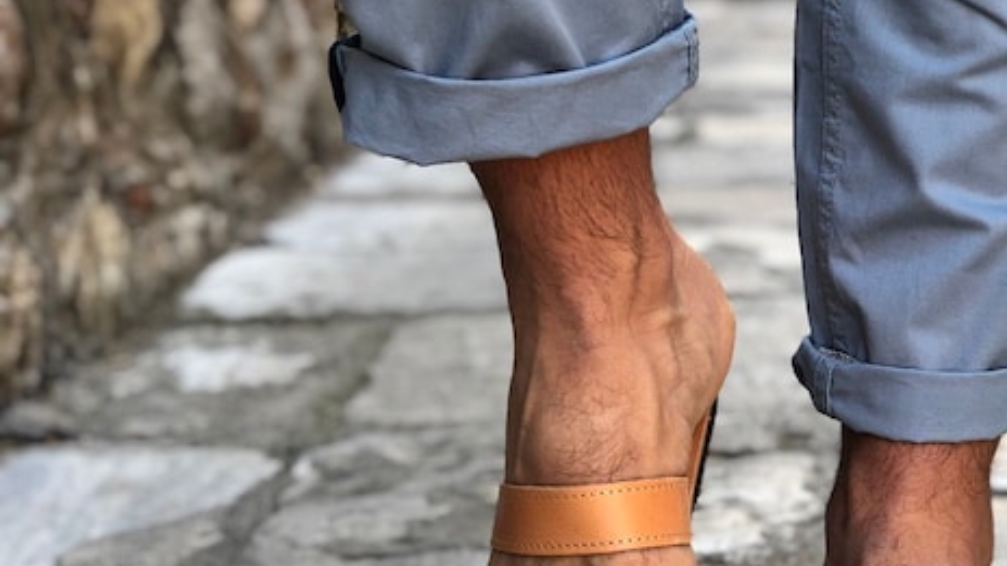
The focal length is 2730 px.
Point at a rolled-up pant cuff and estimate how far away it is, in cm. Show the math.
Location: (508, 100)
Opposite edges: (343, 118), (691, 83)
Apparent size = √((691 - 343)² + (118 - 83)²) = 350 px
True size ≈ 14.0 cm
Distance from the camera = focal length · true size / apparent size = 2730 · 14.0 / 350 = 109.2 cm
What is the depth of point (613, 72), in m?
1.100
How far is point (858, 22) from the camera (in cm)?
114.3
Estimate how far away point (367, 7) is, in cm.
107.4
